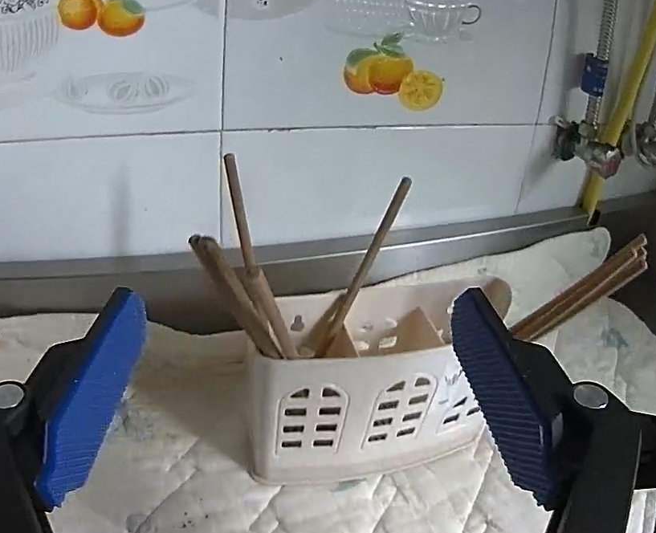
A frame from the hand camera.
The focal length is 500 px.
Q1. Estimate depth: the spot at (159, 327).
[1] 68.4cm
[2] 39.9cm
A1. 2

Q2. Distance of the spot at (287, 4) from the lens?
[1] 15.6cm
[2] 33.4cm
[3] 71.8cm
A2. 2

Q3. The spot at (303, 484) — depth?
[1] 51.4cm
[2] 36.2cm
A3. 2

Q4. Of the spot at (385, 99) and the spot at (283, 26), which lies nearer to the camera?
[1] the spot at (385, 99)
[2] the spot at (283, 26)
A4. 2

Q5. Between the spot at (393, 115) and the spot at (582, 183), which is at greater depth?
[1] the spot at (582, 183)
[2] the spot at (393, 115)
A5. 1

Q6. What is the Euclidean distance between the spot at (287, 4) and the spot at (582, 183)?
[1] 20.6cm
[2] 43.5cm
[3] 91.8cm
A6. 2

